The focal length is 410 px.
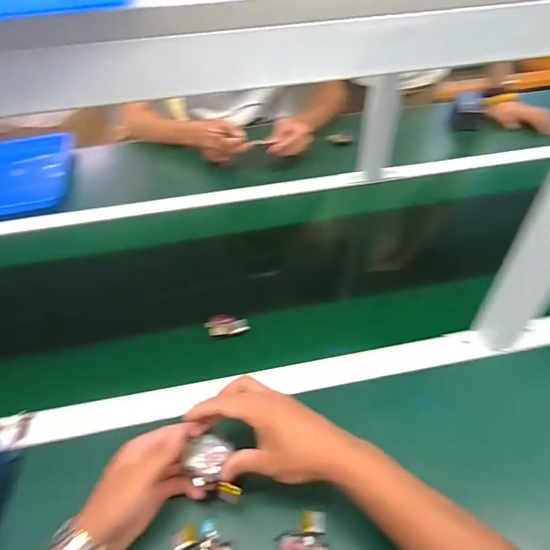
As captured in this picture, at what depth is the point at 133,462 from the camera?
1.251 ft

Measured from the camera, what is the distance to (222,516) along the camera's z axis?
417mm

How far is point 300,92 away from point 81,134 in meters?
1.624

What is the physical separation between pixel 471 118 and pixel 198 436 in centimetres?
100.9

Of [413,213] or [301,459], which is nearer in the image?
[301,459]

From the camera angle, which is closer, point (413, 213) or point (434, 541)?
point (434, 541)

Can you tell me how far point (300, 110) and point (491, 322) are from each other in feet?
2.703

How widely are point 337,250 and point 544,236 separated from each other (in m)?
0.866

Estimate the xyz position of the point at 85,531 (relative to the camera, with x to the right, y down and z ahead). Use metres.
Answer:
(-0.164, 0.222, 0.349)

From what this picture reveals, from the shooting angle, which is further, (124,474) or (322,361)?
(322,361)

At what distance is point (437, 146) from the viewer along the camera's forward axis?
3.626 feet

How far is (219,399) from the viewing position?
0.391 meters

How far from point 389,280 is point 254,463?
1.020 meters

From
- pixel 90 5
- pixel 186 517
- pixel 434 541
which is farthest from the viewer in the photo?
pixel 186 517

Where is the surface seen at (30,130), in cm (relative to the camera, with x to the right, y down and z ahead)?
(-130.0, -76.4, 210.9)

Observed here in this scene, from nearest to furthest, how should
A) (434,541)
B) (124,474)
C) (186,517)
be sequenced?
1. (434,541)
2. (124,474)
3. (186,517)

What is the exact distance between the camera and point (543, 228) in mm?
438

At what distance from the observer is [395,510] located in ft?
1.113

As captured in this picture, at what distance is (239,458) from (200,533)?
8.8cm

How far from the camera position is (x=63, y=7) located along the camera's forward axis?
233 mm

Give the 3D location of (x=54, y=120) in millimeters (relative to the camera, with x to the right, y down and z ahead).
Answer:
(-1193, -836, 2158)

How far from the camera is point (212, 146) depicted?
2.784ft

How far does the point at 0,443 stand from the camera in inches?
18.26
